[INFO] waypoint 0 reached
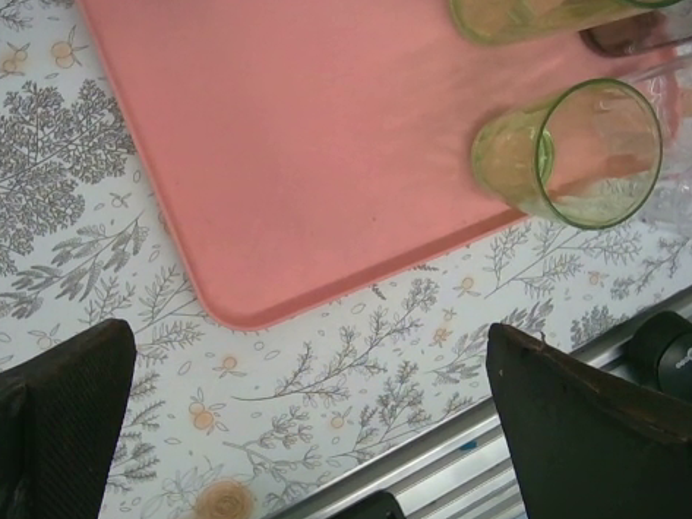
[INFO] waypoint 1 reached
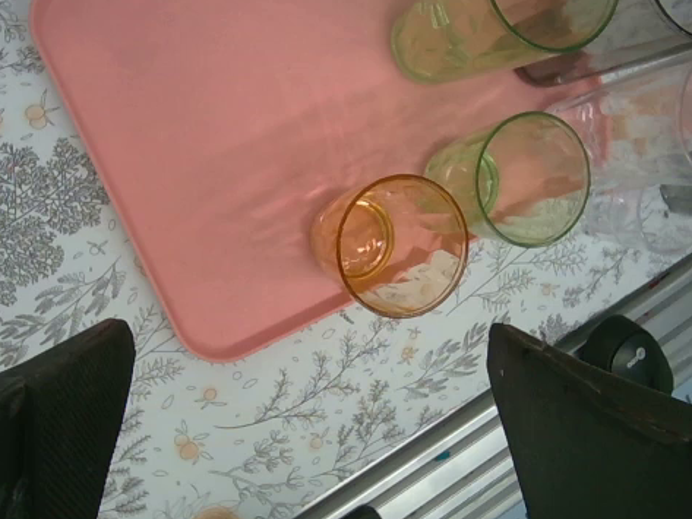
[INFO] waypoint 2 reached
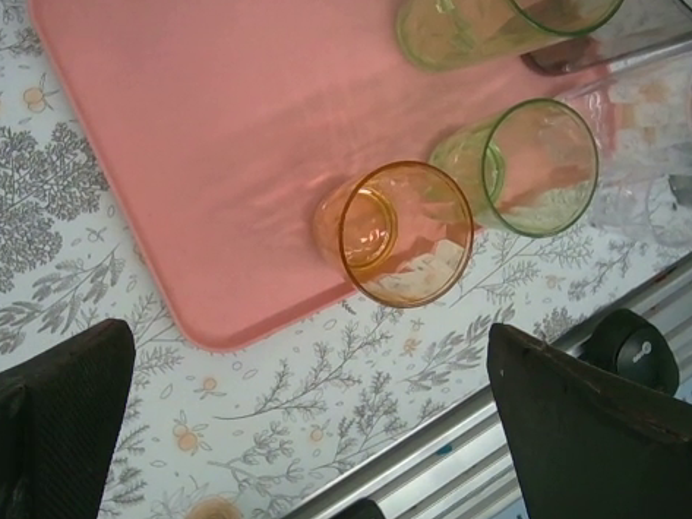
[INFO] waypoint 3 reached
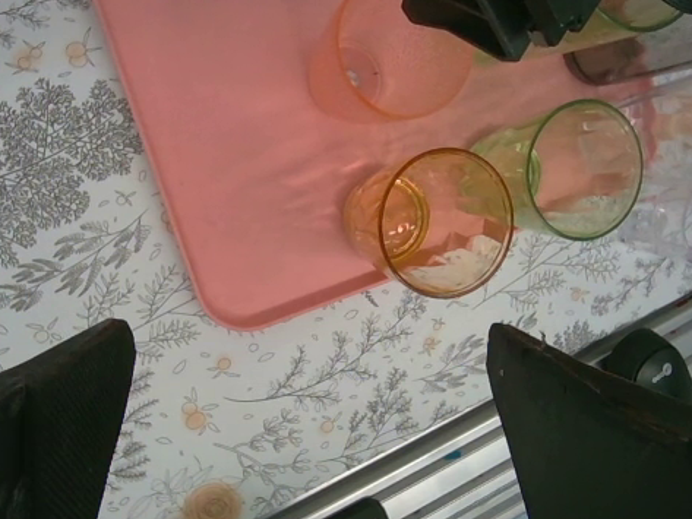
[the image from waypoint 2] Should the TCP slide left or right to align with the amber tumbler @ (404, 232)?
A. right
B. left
A
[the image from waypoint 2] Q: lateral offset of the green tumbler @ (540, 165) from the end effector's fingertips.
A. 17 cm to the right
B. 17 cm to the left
A
